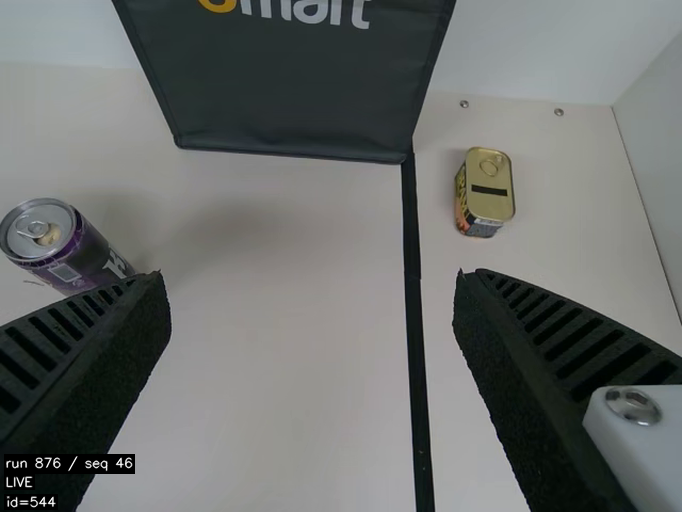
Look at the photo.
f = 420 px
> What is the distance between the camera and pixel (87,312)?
About 3.6 inches.
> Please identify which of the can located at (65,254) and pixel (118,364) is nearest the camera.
Closer: pixel (118,364)
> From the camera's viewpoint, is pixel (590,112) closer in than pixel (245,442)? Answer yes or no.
No.
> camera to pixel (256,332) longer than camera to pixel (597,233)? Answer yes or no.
No.
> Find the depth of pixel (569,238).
Somewhere near 20.2 inches.
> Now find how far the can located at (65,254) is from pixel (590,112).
Roughly 26.9 inches in a straight line.
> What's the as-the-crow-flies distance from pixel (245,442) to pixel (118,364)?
Looks like 13.4 inches.
